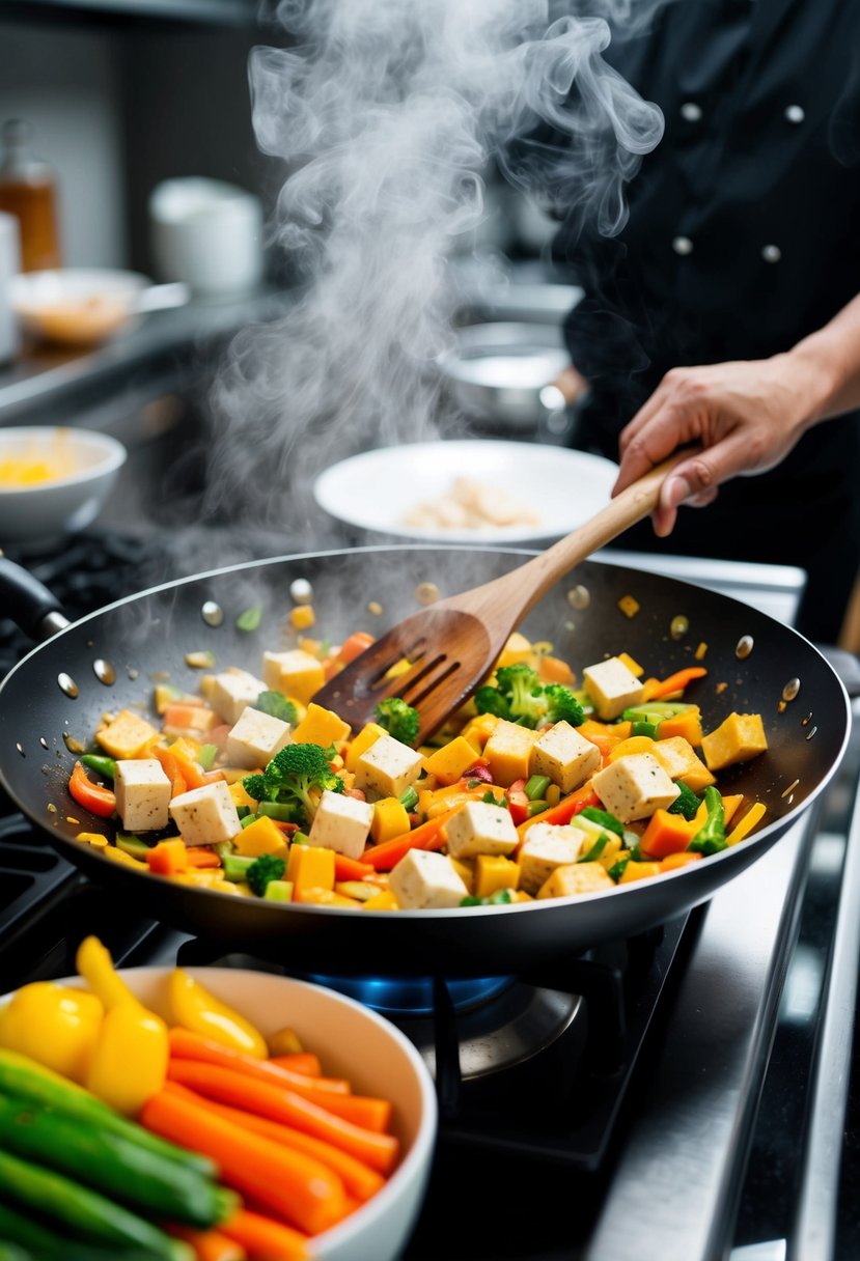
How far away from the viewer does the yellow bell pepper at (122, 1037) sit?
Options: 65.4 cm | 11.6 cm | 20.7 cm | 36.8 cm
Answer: 65.4 cm
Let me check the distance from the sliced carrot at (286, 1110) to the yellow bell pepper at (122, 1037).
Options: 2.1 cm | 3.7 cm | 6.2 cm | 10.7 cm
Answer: 6.2 cm
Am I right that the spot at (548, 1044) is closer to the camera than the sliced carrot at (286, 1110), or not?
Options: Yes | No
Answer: No
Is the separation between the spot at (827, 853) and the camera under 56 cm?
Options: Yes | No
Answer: No
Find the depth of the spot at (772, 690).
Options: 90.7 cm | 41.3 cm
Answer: 90.7 cm
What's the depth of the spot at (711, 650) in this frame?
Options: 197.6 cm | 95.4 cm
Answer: 95.4 cm
